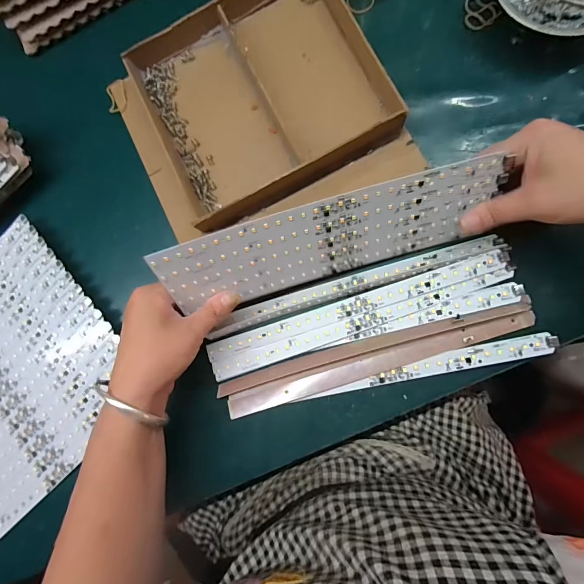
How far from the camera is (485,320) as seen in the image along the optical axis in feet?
1.009

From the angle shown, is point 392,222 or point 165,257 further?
point 392,222

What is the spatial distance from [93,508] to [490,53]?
525 millimetres

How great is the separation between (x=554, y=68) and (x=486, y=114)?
0.256ft

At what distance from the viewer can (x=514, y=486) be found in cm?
43.1

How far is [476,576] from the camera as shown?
204 millimetres

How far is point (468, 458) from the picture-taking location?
418mm

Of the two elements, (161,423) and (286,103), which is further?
(286,103)

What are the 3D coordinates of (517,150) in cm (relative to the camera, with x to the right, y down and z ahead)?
(16.8, -10.6, 26.0)

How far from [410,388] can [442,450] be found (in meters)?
0.144

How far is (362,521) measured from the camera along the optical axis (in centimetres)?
27.3

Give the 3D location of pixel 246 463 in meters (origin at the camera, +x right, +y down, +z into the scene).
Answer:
(-0.043, 0.160, 0.341)

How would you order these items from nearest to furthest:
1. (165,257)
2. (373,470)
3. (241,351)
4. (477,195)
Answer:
1. (165,257)
2. (477,195)
3. (241,351)
4. (373,470)

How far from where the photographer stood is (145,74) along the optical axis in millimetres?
364

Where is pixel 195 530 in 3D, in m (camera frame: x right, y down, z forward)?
(-0.119, 0.293, 0.450)

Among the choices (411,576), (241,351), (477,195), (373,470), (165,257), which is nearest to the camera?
(411,576)

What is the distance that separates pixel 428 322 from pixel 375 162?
16.1 centimetres

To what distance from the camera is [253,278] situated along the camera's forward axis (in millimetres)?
308

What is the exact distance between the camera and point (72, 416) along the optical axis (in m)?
0.352

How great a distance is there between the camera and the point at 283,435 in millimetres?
339

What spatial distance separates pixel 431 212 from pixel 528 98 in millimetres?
163

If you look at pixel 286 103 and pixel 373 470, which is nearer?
pixel 286 103

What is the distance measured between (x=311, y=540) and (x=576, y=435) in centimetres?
92.8
